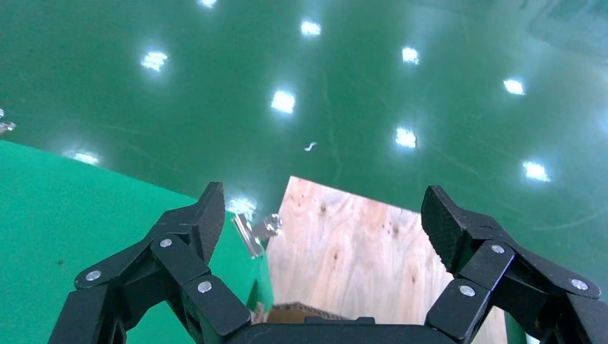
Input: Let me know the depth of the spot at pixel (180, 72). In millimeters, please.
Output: 654 millimeters.
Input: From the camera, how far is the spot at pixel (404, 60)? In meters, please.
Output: 0.753 meters.
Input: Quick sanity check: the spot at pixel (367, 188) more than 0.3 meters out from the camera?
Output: Yes.
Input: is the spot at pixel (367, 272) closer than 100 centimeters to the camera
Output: Yes.
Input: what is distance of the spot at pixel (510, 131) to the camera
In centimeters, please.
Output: 68.5 centimeters.
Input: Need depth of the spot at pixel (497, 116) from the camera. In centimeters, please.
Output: 70.3 centimeters.
